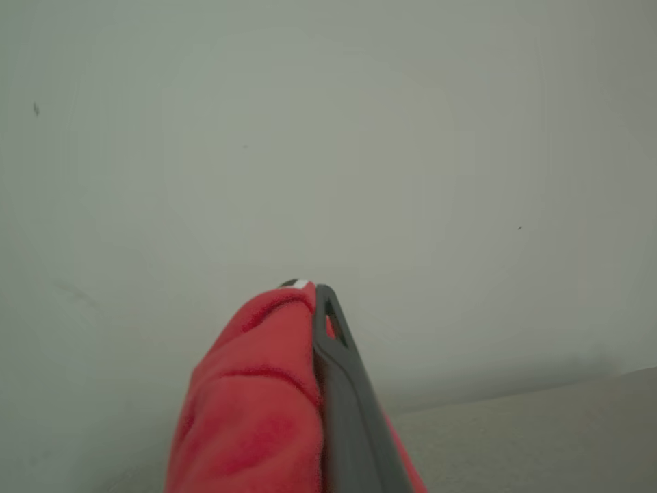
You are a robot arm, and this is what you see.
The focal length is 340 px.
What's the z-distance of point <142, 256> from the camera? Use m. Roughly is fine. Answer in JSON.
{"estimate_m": 0.30}

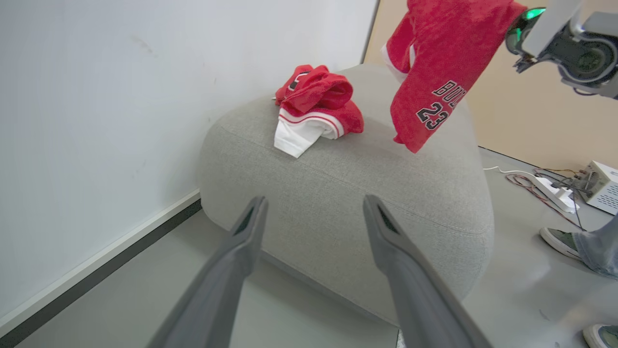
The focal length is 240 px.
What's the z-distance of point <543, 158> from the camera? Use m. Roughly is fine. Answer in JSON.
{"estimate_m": 1.30}

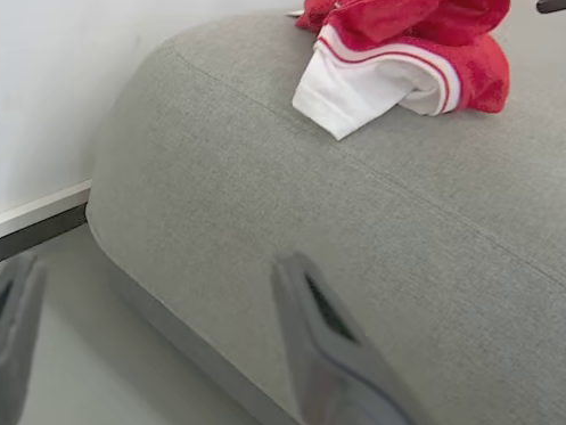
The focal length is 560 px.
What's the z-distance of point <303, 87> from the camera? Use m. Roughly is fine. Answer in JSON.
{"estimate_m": 0.43}

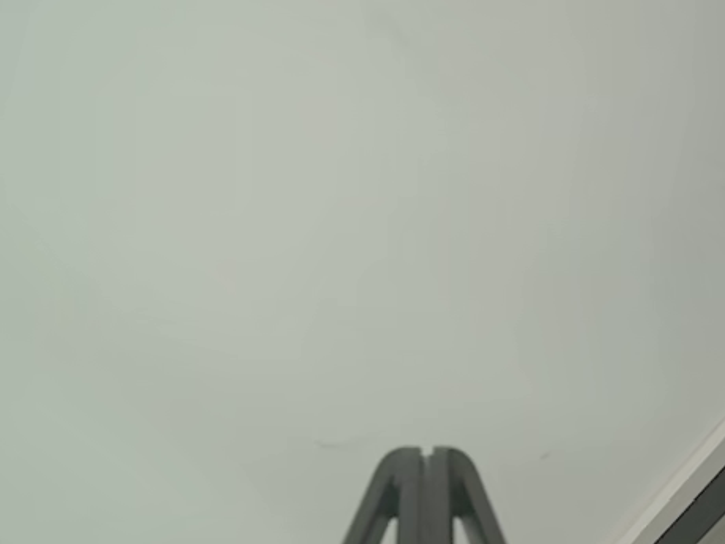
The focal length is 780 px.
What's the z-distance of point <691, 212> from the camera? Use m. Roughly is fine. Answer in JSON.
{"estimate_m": 0.59}

